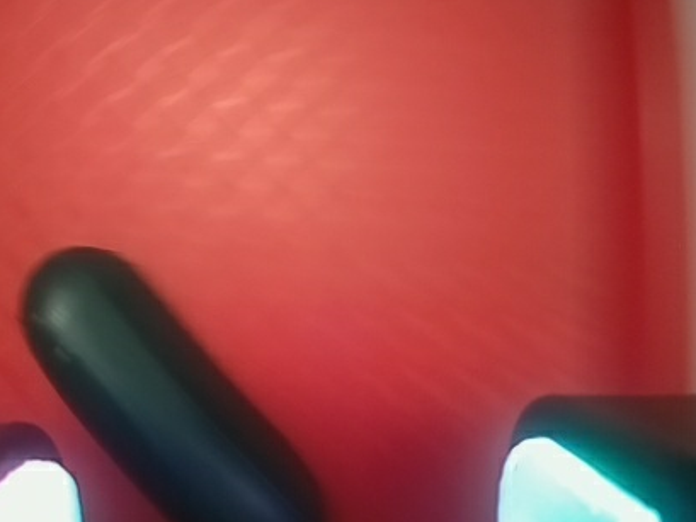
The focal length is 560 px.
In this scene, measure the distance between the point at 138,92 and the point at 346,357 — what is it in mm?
71

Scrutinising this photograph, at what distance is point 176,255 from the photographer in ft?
0.370

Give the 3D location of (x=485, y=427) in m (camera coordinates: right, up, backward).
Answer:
(0.029, -0.035, -0.121)

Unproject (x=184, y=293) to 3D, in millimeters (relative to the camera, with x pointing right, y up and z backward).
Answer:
(-33, -7, -112)

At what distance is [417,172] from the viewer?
0.393 ft

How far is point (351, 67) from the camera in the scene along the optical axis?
118 millimetres

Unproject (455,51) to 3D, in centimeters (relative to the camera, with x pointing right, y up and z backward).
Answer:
(2.3, 4.4, -12.1)

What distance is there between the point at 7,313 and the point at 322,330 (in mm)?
66

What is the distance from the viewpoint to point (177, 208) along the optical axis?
113 mm

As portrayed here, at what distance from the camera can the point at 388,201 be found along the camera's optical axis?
0.391 feet

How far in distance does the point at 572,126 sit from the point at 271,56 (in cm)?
6.6

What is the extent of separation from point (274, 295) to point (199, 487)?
40 millimetres

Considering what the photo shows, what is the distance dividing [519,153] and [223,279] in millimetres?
68

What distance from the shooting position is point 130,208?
0.112 meters

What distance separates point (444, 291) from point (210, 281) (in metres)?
0.049

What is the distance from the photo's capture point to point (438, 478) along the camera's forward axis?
12.0 centimetres

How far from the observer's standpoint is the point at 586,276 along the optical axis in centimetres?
12.5

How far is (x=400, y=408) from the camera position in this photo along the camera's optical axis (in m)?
0.119
